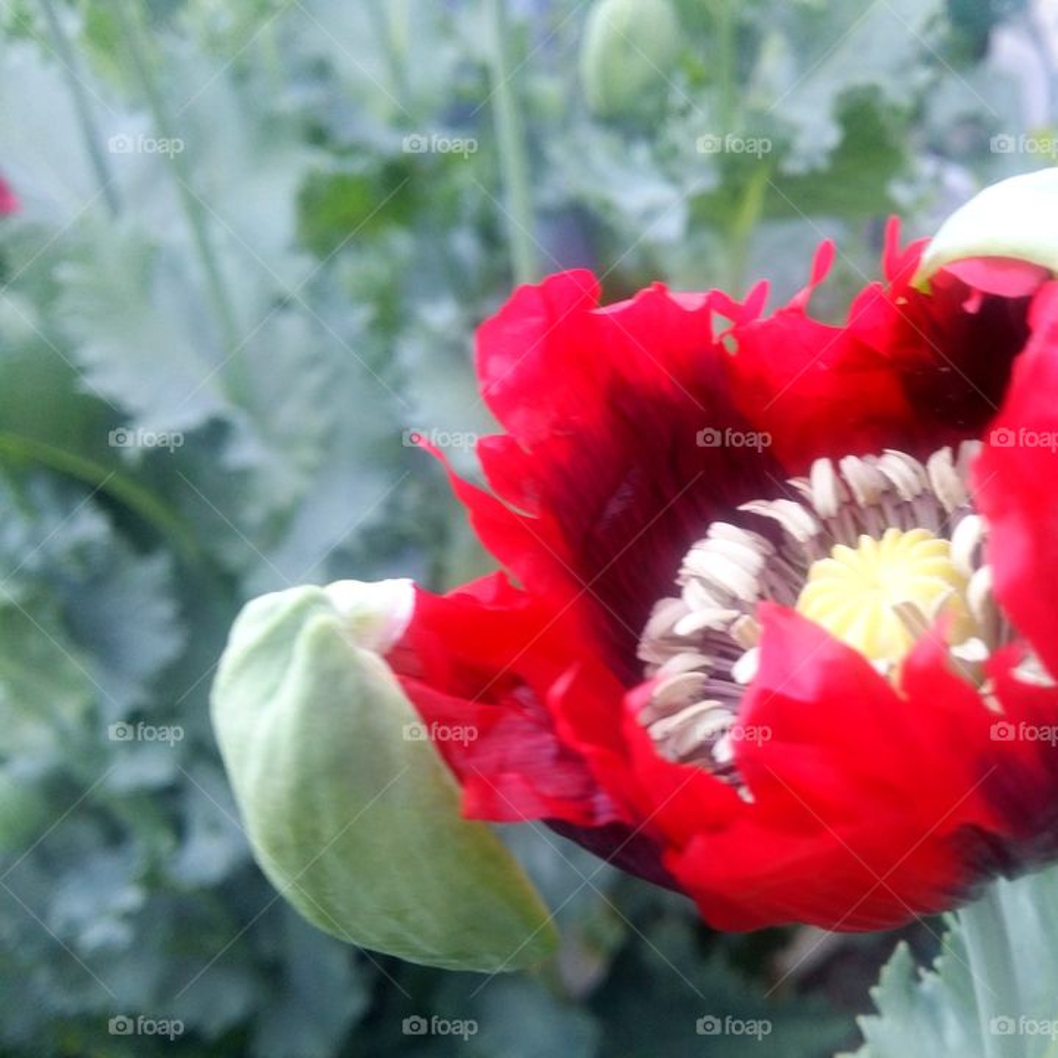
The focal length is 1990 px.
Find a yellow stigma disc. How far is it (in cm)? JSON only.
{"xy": [882, 591], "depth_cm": 13.6}
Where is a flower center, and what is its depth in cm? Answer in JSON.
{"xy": [832, 579], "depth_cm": 13.8}
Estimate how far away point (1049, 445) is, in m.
0.110
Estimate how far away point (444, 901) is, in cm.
12.3
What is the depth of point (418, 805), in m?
0.120
